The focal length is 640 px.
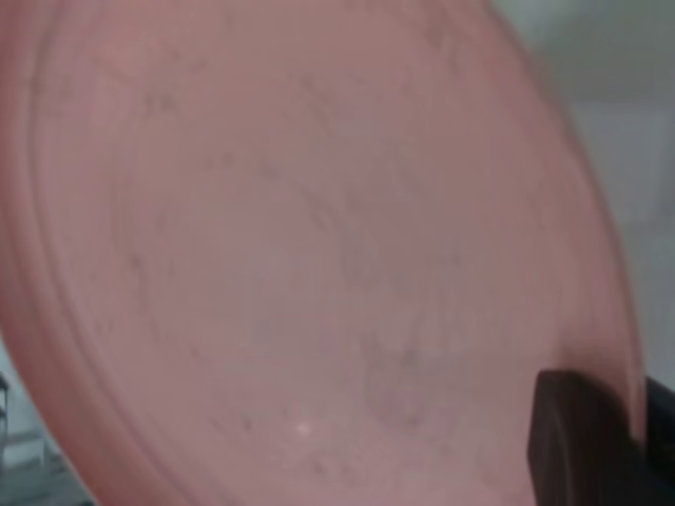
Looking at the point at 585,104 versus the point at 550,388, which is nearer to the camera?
the point at 550,388

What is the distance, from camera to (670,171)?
170 mm

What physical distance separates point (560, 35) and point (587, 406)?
125mm

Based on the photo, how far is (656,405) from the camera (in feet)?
0.355

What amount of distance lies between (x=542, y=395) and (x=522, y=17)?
13.0 centimetres

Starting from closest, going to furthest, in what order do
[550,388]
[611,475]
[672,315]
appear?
1. [611,475]
2. [550,388]
3. [672,315]

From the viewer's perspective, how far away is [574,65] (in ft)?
0.615

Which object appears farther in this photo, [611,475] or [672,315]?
[672,315]

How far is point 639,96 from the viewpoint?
0.174m

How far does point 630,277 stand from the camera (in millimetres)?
180

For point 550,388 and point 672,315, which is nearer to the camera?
point 550,388

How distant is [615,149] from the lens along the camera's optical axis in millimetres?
181

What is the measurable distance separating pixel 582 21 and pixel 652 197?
54 mm

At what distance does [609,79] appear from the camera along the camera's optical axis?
0.180m

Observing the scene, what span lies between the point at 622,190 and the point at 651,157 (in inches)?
0.45

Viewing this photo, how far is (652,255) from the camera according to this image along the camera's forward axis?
6.91 inches

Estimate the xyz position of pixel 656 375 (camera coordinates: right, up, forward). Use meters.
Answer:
(0.089, -0.032, 0.177)

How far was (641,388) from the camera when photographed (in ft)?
0.369

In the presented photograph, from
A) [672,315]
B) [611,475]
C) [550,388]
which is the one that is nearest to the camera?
[611,475]

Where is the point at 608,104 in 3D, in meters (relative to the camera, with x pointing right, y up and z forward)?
(0.077, 0.043, 0.181)

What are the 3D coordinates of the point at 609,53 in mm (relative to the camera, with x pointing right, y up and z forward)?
(77, 57, 180)

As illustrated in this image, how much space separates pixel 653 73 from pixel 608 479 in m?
0.124

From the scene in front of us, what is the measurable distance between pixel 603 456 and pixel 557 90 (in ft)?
0.421
